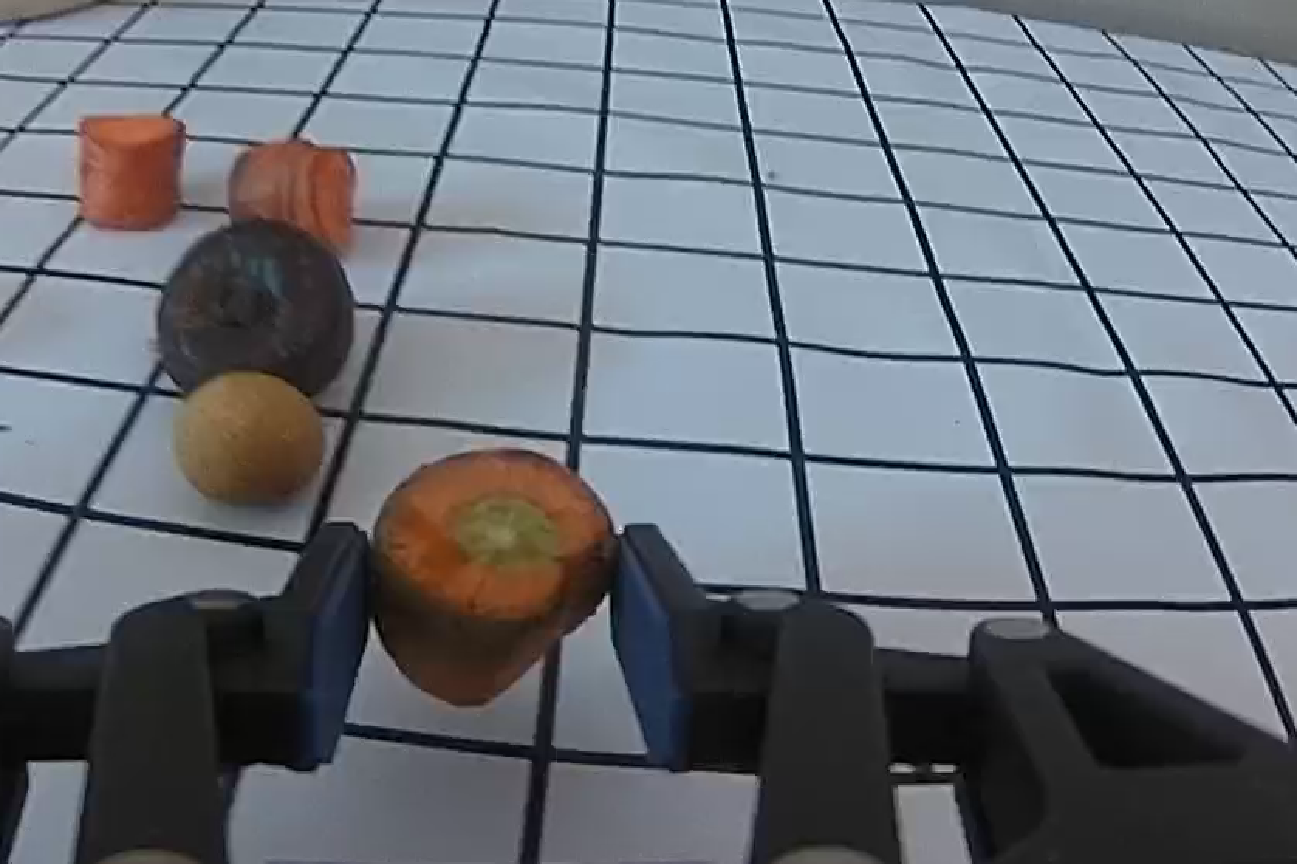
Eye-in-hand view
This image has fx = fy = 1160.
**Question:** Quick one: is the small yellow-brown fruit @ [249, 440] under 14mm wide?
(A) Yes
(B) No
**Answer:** B

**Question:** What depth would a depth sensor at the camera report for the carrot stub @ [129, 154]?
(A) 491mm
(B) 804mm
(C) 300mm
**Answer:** C

